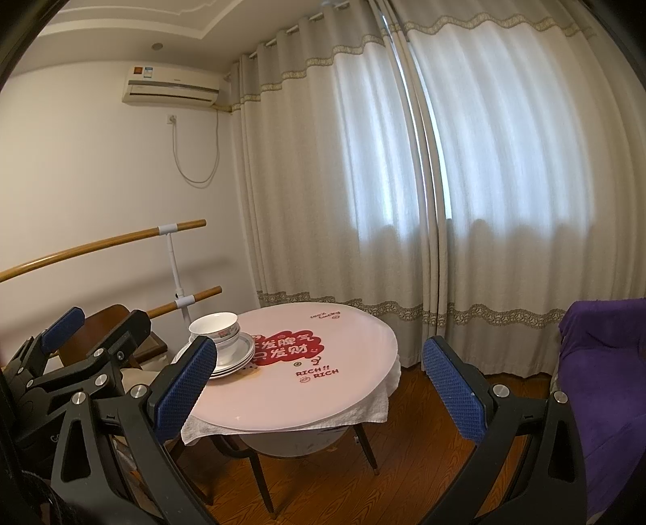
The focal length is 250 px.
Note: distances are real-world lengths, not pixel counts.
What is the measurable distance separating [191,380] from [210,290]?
5.226 ft

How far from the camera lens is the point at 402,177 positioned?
3.634 feet

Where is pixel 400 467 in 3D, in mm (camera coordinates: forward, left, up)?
(719, -334, -824)

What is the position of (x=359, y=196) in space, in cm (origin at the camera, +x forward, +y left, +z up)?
(124.2, -21.4, 34.7)

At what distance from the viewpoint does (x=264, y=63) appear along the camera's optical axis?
1361mm

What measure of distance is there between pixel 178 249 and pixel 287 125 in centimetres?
112.8

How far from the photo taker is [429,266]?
1.11m

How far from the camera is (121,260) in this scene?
1212mm

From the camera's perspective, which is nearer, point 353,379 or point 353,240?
point 353,379

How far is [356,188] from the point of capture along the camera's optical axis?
4.065ft

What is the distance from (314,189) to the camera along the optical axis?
4.751ft

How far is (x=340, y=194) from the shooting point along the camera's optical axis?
4.381ft

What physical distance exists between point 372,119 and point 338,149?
0.835 feet

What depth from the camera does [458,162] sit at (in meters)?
0.95

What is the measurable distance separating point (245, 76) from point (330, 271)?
165.4cm

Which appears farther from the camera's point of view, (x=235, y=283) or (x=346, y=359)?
(x=235, y=283)

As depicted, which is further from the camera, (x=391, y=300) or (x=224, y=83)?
(x=224, y=83)
